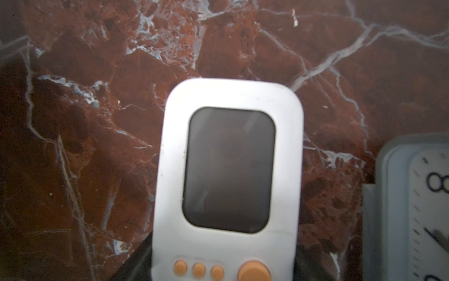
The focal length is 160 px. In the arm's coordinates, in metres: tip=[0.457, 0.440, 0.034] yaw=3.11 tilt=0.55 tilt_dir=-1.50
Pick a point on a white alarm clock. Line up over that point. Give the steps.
White alarm clock: pixel (226, 208)
Where the gripper would land: (220, 231)
Offset right in the picture ≈ 0.003 m
Offset up in the picture ≈ 0.019 m
Picture right, in the arm's axes = (cos(yaw), sin(yaw)) = (cos(3.11), sin(3.11)) = (-1.000, 0.032)
Picture up, in the arm's axes = (-sin(yaw), cos(yaw)) = (-0.032, -1.000)
Move = offset right × picture right + offset up × picture up = 0.003 × (-1.000, 0.032) + 0.019 × (-0.032, -1.000) = (-0.004, -0.019) m
Target = tip + move = (0.457, 0.440) + (-0.004, -0.019) = (0.453, 0.421) m
Distance to move = √((-0.004)² + (-0.019)²) = 0.019 m
Lined up already (within 0.02 m)? 0.019 < 0.02, so yes
